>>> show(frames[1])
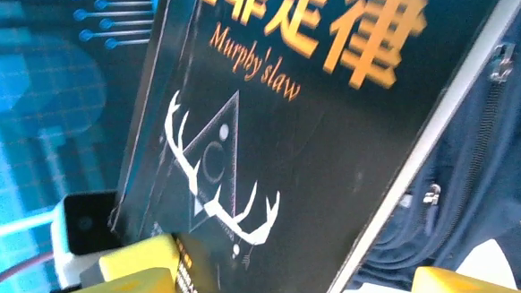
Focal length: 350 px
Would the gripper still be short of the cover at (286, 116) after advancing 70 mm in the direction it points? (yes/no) No.
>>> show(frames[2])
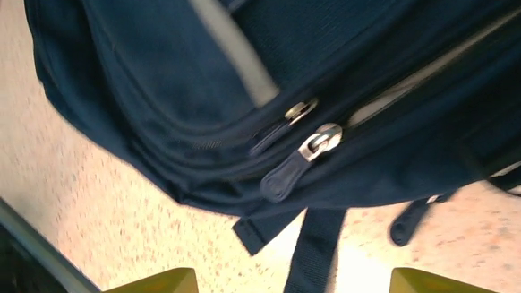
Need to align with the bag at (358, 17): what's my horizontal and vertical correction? 23 mm to the right, then 61 mm up.
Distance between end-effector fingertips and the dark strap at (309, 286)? Around 127 mm.
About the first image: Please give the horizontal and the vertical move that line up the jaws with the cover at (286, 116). 2 mm to the left, then 35 mm up.
